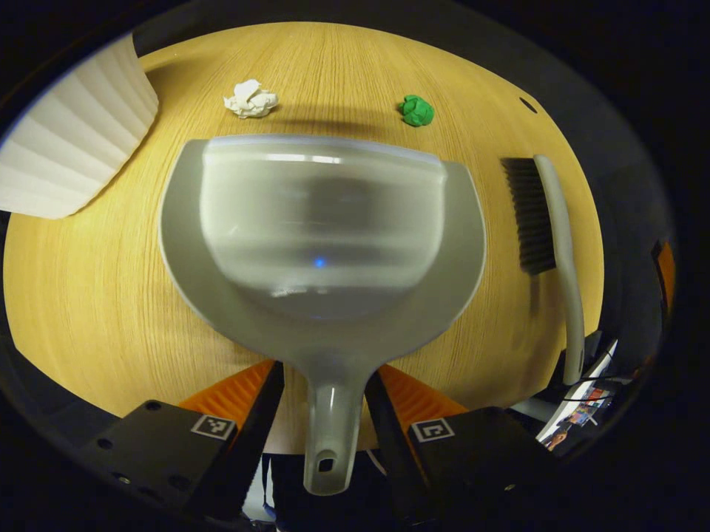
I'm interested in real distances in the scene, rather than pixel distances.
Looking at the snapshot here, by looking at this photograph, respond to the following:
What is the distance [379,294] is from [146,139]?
25.6 cm

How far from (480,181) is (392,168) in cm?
11.2

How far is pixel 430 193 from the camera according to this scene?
0.542 feet

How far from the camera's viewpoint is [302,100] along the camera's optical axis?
16.4cm

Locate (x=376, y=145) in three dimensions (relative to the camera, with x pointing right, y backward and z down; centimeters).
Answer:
(1.8, -15.2, -9.9)

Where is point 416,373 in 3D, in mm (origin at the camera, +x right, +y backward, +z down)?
(51, -162, 93)

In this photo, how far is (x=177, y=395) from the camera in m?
0.112

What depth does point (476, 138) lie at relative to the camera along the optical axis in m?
0.211

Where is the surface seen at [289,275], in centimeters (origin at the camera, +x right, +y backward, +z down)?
(-4.0, -14.0, 0.7)

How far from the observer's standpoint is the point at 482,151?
21.0 cm

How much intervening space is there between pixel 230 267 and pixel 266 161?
0.084 metres

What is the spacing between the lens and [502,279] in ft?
0.628

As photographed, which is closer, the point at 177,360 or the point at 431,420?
the point at 431,420

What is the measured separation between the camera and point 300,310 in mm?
140

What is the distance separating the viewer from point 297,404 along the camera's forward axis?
137 mm

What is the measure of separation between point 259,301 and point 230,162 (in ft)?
0.359

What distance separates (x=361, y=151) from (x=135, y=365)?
0.251 m

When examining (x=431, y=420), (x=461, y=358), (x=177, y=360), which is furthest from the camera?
(x=461, y=358)

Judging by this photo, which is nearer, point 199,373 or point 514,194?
point 199,373

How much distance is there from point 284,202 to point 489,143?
0.259m

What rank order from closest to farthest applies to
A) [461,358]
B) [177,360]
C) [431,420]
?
[431,420] → [177,360] → [461,358]

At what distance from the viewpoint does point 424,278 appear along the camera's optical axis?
0.158 meters
